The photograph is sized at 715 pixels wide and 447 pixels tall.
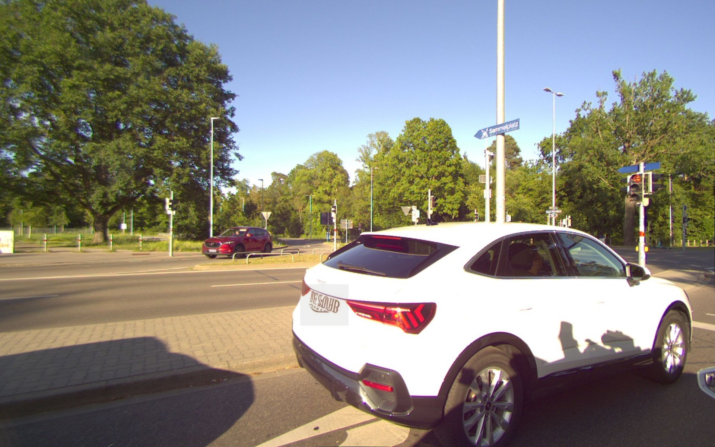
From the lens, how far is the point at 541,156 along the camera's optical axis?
69.4m

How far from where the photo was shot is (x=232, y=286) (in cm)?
875

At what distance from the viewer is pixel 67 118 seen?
970 inches

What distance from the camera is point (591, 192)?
52.2 m

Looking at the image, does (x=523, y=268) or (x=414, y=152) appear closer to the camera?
(x=523, y=268)

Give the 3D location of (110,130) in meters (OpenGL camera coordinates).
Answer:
(-19.14, 7.02, -28.11)

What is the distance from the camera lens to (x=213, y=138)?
1152 inches

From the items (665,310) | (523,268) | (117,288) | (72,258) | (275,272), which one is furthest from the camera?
(72,258)

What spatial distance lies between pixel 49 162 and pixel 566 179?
68417 millimetres

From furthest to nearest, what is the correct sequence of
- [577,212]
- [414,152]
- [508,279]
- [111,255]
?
[414,152] > [577,212] > [111,255] > [508,279]

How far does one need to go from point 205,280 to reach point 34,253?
14.0 metres

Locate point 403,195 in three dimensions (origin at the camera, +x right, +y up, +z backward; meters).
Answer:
(7.54, 5.19, -63.44)

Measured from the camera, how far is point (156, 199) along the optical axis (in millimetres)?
39861

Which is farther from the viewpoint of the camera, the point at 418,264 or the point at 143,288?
the point at 143,288

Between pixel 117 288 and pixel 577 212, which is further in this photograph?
pixel 577 212

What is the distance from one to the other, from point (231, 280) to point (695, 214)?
73.6 m

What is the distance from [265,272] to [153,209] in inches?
1348

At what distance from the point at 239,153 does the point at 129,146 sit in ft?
42.0

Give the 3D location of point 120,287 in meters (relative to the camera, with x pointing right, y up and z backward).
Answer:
(-5.42, -1.33, -8.29)

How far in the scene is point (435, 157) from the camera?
61457 mm

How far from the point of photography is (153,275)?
10308 mm

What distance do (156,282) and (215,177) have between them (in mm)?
32425

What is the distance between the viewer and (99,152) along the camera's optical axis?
81.8 ft
